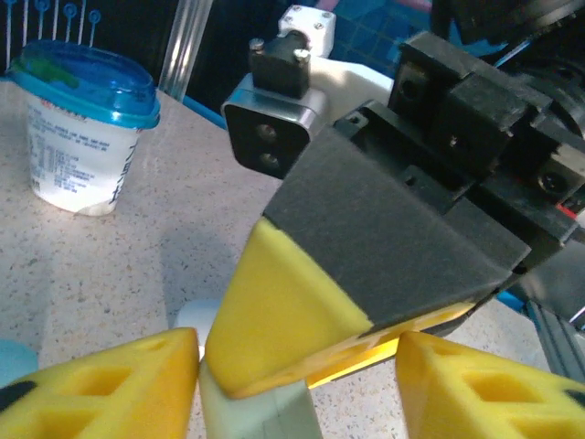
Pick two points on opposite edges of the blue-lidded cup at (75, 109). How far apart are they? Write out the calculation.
True size ≈ 12.5 cm
Endpoints: (34, 193), (105, 51)
Size in pixels = √((105 − 34)² + (193 − 51)²) = 159 px
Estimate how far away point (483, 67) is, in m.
0.093
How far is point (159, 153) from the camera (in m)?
0.434
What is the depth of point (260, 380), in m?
0.077
